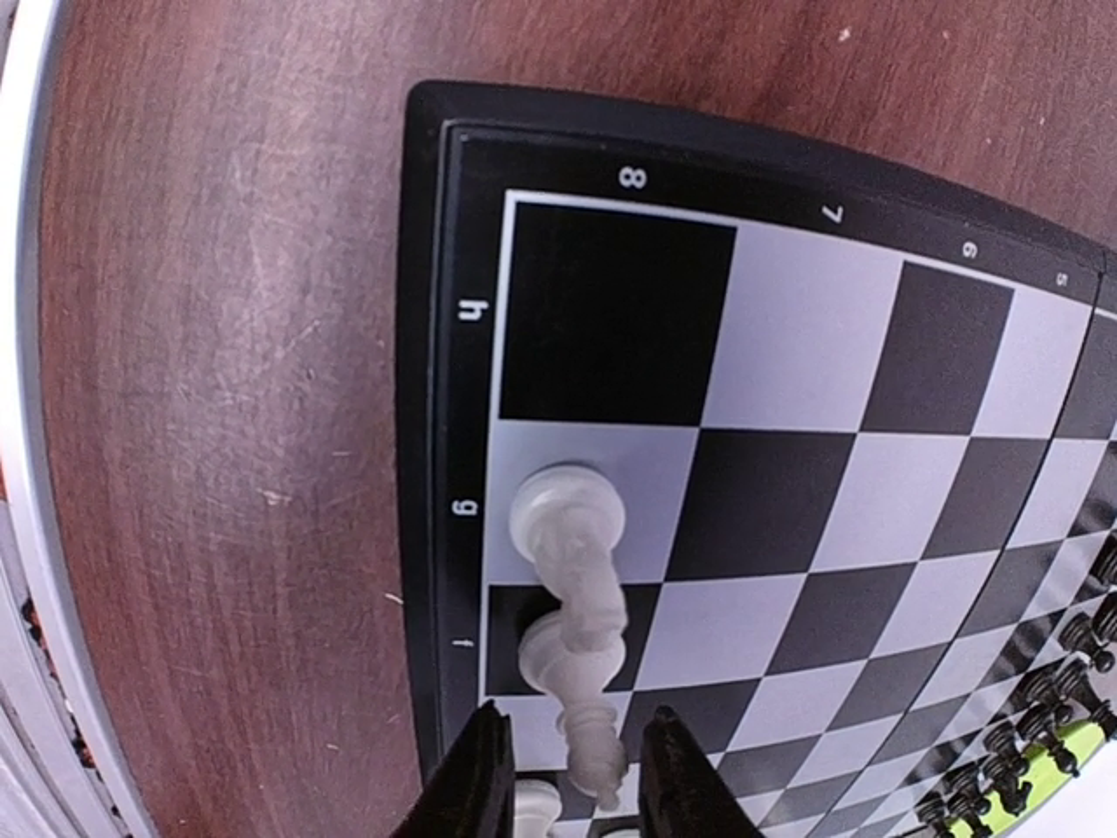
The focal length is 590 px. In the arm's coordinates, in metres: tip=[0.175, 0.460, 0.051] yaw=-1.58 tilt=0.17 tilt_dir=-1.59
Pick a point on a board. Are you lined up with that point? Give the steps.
Board: pixel (838, 332)
Where the gripper would land: (576, 732)
Error right in the picture ≈ 0.045 m
Error up in the picture ≈ 0.062 m
Picture right, in the arm's axes = (cos(yaw), sin(yaw)) = (cos(-1.58), sin(-1.58)) = (-0.009, -1.000)
Picture up, in the arm's axes = (-sin(yaw), cos(yaw)) = (1.000, -0.009)
Move = error right · picture right + error up · picture up = 0.045 · (-0.009, -1.000) + 0.062 · (1.000, -0.009) = (0.062, -0.046) m
Target = tip + move = (0.175, 0.460) + (0.062, -0.046) = (0.237, 0.414) m
Distance to move = √(0.062² + (-0.046)²) = 0.077 m
Lined up (within 0.02 m)? 0.077 ≥ 0.02, so no
